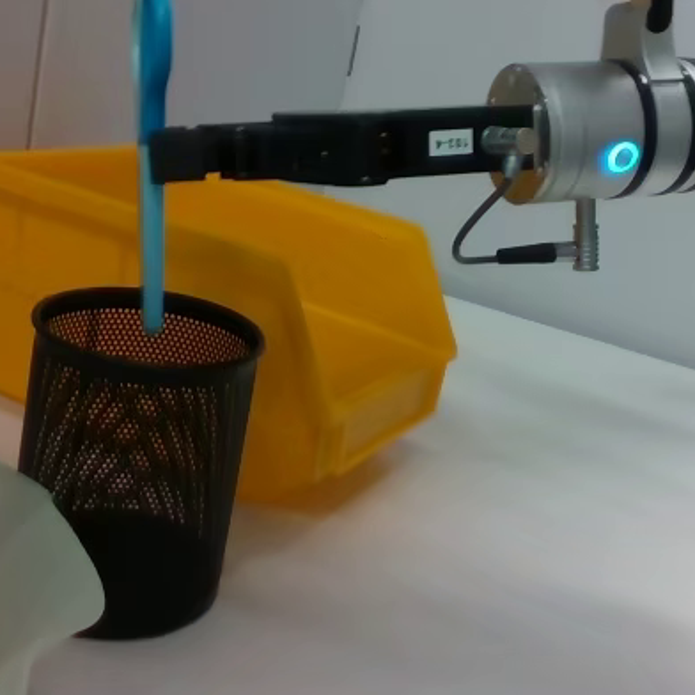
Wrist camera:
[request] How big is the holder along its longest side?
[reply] 4.5 in, roughly.
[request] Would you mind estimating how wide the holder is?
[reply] It measures about 3.0 in.
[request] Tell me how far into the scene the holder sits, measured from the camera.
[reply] It's roughly 14.5 in from the lens.
